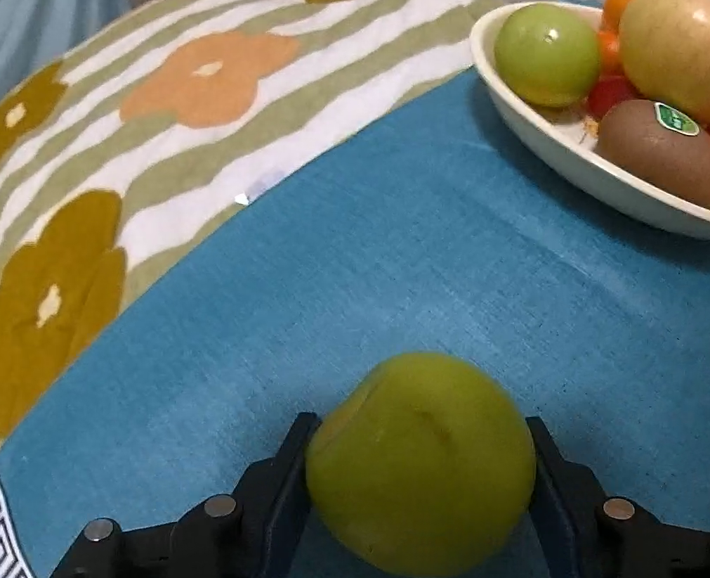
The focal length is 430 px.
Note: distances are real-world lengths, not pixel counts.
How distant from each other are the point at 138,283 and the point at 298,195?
264 millimetres

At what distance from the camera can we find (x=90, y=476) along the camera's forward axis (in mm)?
122

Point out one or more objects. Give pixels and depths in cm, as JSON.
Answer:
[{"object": "cream bowl", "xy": [635, 193], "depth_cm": 12.7}, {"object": "loose green apple", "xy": [421, 464], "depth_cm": 7.7}, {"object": "flowered striped blanket", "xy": [144, 116], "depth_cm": 53.5}]

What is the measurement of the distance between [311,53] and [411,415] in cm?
64.1

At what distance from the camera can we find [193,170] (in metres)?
0.47

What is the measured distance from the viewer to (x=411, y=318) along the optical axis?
5.64 inches

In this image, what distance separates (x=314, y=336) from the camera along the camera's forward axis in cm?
14.3

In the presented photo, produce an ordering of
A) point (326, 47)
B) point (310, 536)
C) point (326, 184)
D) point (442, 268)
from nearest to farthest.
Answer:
point (310, 536) < point (442, 268) < point (326, 184) < point (326, 47)

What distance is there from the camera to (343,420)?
92mm

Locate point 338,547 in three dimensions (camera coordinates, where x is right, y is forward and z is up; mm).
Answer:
(-7, 107, -72)

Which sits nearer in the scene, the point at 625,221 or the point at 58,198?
the point at 625,221

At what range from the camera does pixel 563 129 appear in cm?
18.2

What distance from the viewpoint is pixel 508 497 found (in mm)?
78

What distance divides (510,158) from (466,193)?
0.108 feet

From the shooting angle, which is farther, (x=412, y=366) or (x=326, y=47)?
(x=326, y=47)

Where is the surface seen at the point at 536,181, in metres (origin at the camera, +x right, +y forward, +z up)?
(0.077, 0.172, 0.048)

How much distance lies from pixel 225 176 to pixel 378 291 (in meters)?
0.38

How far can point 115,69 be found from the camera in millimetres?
628
